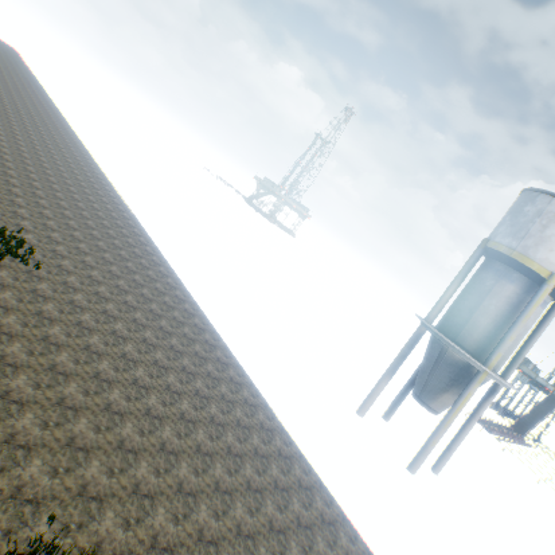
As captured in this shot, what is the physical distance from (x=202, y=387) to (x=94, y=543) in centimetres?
604

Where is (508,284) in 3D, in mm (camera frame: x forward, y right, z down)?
(17459, 9752, 235)

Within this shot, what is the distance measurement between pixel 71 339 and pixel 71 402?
2228mm

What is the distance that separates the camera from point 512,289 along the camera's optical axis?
17.4 meters

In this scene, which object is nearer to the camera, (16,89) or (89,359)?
(89,359)

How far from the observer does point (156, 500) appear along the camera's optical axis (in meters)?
8.46

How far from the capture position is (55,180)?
69.6 ft

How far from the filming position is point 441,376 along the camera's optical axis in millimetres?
18555

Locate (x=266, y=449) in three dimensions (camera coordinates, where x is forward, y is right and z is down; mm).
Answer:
(12356, -211, 4554)

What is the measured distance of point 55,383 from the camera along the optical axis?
9.37 meters

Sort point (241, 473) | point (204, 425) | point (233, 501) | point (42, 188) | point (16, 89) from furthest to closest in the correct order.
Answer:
point (16, 89), point (42, 188), point (204, 425), point (241, 473), point (233, 501)

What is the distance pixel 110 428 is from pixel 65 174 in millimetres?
18235

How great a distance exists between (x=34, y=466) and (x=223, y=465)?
4.23 meters

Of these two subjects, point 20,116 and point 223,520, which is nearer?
point 223,520

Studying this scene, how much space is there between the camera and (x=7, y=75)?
130 feet

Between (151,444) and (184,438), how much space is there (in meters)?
1.03

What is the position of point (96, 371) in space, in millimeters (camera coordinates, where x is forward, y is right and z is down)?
(10535, -4071, 2058)

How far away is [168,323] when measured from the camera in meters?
15.4

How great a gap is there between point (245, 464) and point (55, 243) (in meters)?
9.57

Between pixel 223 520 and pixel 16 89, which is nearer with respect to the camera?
pixel 223 520

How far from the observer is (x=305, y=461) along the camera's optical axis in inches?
518

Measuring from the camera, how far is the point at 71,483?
302 inches

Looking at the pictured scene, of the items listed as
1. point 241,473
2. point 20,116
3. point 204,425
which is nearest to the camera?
point 241,473
